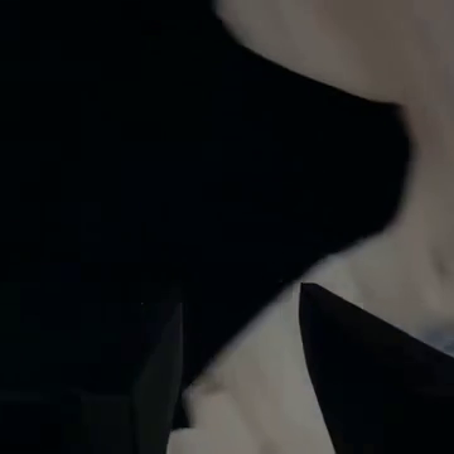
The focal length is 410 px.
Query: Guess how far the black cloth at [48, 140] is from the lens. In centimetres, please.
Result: 28.8 cm
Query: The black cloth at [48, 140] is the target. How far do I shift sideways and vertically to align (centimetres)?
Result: 12.0 cm to the left, then 1.3 cm up
